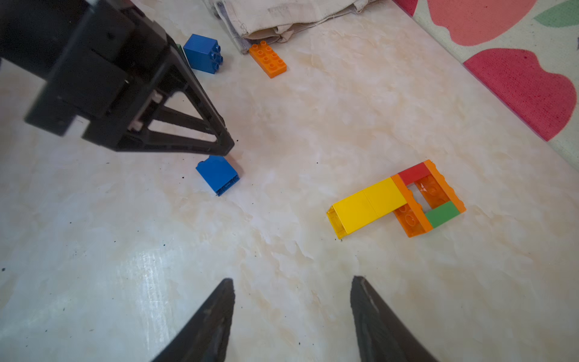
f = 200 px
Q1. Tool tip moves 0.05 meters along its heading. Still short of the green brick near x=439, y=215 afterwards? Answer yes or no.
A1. Yes

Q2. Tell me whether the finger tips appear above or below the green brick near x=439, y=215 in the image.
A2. In the image, the finger tips are below the green brick near x=439, y=215.

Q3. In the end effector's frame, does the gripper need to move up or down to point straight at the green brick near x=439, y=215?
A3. You'd move down.

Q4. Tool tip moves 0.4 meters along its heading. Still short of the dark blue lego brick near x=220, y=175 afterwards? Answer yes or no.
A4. No

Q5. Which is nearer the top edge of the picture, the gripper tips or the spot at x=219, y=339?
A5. The gripper tips are closer to the top edge than the spot at x=219, y=339.

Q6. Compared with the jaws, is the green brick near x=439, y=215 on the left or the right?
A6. That's right.

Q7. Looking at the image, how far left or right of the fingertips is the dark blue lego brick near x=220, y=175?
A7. Around 0.084 meters left.

